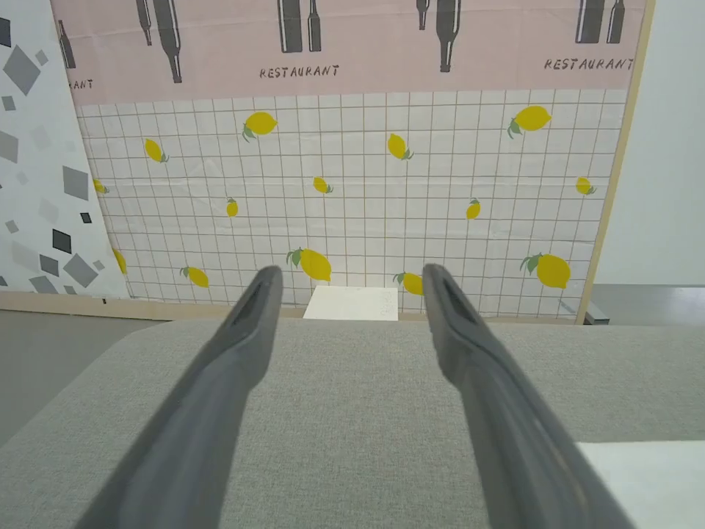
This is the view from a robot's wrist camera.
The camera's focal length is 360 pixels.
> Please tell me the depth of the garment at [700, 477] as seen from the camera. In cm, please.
The garment at [700, 477] lies at roughly 23.7 centimeters from the camera.
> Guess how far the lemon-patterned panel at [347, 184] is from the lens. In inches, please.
The range from the camera to the lemon-patterned panel at [347, 184] is 34.0 inches.
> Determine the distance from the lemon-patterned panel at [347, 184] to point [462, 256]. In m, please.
Going straight from the lemon-patterned panel at [347, 184] to point [462, 256] covers 0.336 meters.
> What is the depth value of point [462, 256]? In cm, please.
Point [462, 256] has a depth from the camera of 91.5 centimeters.
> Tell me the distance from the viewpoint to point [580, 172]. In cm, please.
The estimated depth of point [580, 172] from the camera is 80.4 centimeters.
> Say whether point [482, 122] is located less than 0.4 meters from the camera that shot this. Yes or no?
no
